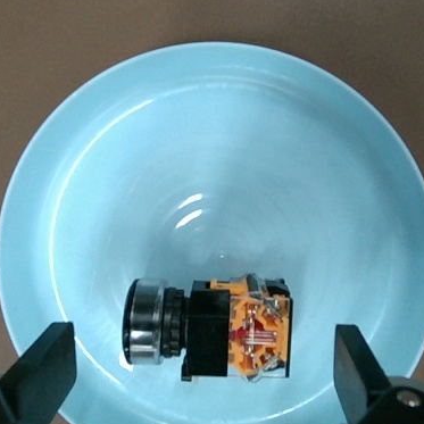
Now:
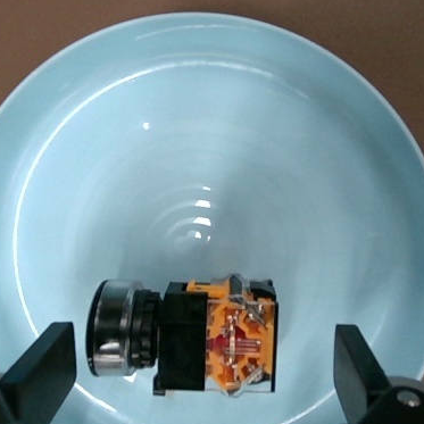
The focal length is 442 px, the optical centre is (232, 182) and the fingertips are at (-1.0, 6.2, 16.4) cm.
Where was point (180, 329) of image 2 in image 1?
[205, 322]
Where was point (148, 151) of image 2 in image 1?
[169, 164]
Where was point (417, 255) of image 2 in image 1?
[413, 252]
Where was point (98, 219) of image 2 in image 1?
[126, 224]
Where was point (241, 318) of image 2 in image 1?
[260, 312]
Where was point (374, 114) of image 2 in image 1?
[369, 124]
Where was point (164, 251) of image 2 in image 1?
[185, 251]
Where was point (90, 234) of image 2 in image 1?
[119, 237]
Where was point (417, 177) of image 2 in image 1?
[410, 180]
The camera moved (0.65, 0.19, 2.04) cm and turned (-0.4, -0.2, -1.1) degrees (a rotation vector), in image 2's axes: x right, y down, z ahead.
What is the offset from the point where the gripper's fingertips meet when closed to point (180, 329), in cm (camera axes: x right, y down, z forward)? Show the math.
In image 1: (205, 322)
Lens distortion: small
Without the rotation = (205, 322) rotated by (0.4, 0.2, 1.1) degrees = (204, 318)
Shift in x = 204 - 180 = 24 px
Pixels from centre = 204 - 232 = -28 px
Depth = (focal length * move right - pixels from centre * move ahead) / shift = (442 * 0.65 - (-28) * 2.04) / 24 = (287.3 - (-57.12)) / 24 = 344.42 / 24 = 14.4 cm
Right of the camera = (x - centre x) * depth / focal length = (180 - 232) * 14.4 / 442 = -1.7 cm
Down from the camera = (y - centre y) * depth / focal length = (329 - 182) * 14.4 / 442 = 4.8 cm
From the fingertips = (right, down, depth) - fingertips = (-1.7, 4.8, 14.4) - (-1.0, 6.2, 16.4) = (-0.7, -1.4, -2.0) cm
If I closed now, would that point be between the fingertips? maybe
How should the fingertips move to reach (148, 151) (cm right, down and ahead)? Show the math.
In image 1: (169, 164)
Lens distortion: small
Without the rotation = (169, 164) rotated by (0.4, 0.2, 1.1) degrees = (171, 160)
Shift in x = 171 - 148 = 23 px
Pixels from centre = 171 - 232 = -61 px
Depth = (focal length * move right - pixels from centre * move ahead) / shift = (442 * 0.65 - (-61) * 2.04) / 23 = (287.3 - (-124.44)) / 23 = 411.74 / 23 = 17.9 cm
Right of the camera = (x - centre x) * depth / focal length = (148 - 232) * 17.9 / 442 = -3.4 cm
Down from the camera = (y - centre y) * depth / focal length = (151 - 182) * 17.9 / 442 = -1.3 cm
From the fingertips = (right, down, depth) - fingertips = (-3.4, -1.3, 17.9) - (-1.0, 6.2, 16.4) = (-2.4, -7.5, 1.5) cm
If I closed now, would that point be between the fingertips? no
